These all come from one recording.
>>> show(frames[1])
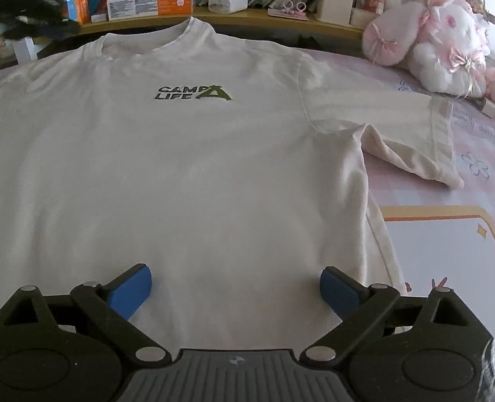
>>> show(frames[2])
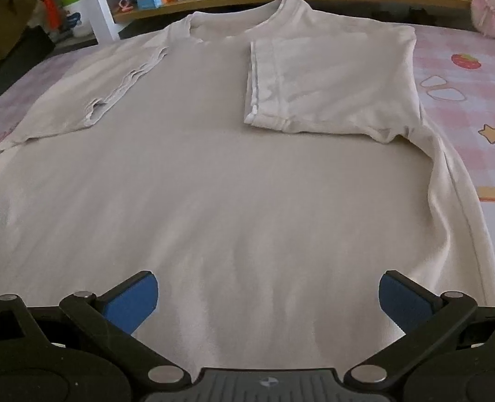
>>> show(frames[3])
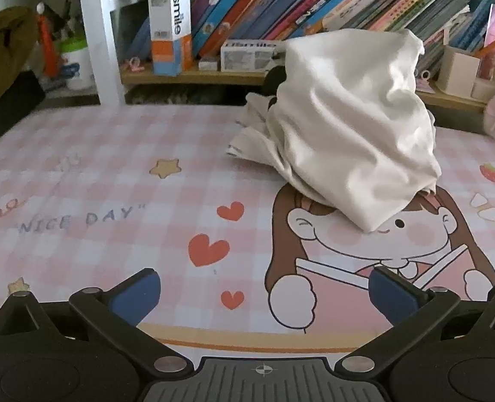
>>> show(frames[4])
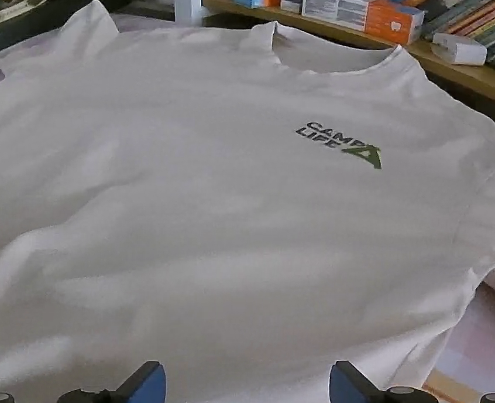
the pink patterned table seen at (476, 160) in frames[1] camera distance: 0.256 meters
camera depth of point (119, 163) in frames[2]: 0.280 meters
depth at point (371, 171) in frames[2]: 0.223 meters
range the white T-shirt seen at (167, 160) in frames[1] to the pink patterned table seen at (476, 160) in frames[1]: 0.332 meters
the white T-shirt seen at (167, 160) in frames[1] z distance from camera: 0.210 meters
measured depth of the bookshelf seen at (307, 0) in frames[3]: 0.403 meters
